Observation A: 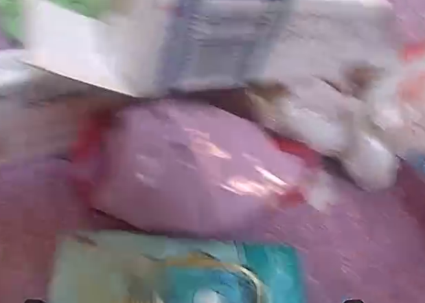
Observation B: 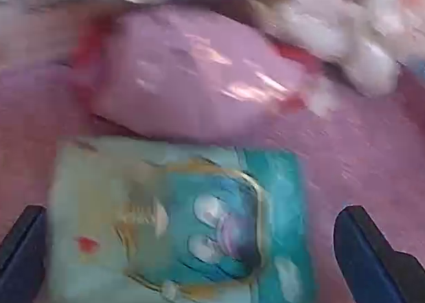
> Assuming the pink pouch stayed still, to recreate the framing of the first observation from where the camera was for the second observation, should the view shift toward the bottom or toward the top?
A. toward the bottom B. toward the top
B. toward the top
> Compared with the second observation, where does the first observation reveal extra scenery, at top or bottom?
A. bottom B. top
B. top
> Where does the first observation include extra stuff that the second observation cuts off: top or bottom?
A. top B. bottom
A. top
